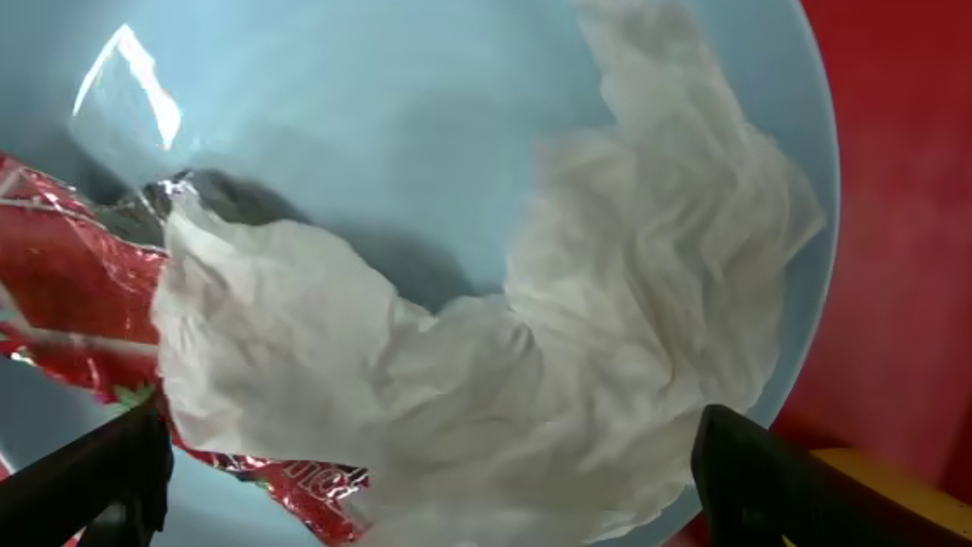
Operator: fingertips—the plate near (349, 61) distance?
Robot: 8.0 centimeters
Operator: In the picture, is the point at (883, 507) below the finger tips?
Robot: yes
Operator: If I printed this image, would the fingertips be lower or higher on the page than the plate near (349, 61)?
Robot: lower
